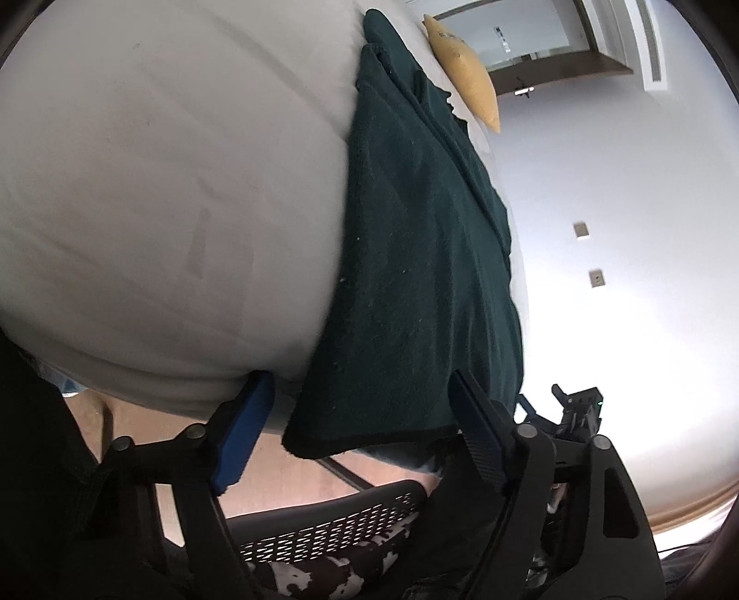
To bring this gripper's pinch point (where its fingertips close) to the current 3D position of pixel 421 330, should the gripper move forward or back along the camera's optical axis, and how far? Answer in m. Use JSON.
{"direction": "forward", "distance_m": 0.070}

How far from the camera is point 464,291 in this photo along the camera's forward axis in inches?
11.33

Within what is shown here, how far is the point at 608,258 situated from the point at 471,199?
5.344 ft

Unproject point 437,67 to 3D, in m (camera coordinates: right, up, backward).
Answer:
(0.216, 0.681, -0.618)

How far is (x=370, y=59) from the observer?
0.23 metres

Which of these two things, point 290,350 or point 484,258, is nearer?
point 290,350

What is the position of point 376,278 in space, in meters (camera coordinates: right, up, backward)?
(0.007, 0.012, -0.167)

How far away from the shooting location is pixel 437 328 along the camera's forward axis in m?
0.22

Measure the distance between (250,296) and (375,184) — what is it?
0.396 ft

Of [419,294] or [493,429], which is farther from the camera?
[419,294]

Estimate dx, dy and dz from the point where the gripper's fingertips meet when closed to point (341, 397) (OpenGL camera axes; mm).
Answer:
(-11, -13, -3)

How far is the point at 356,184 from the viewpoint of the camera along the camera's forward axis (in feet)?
0.55

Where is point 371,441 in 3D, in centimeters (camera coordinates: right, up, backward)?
(0.4, -7.9, -14.6)

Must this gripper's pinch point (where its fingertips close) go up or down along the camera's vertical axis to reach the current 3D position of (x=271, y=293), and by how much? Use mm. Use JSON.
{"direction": "up", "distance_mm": 37}

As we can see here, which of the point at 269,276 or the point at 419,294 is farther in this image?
the point at 419,294

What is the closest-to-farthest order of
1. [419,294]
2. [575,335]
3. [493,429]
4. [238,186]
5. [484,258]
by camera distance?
[493,429]
[238,186]
[419,294]
[484,258]
[575,335]

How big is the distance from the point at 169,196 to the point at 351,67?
0.22m

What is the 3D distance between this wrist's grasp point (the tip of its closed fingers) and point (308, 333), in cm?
3.2

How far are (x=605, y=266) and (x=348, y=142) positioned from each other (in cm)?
189.3

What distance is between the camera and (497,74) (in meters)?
2.04

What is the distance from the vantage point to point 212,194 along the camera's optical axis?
0.10 meters

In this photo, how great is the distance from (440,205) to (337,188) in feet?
0.50

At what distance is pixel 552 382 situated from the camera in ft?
4.50

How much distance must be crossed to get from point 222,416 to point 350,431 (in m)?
0.07

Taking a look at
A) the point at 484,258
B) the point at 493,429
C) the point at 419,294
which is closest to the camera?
the point at 493,429

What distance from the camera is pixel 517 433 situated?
0.07 meters

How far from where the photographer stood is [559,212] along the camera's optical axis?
1.59 metres
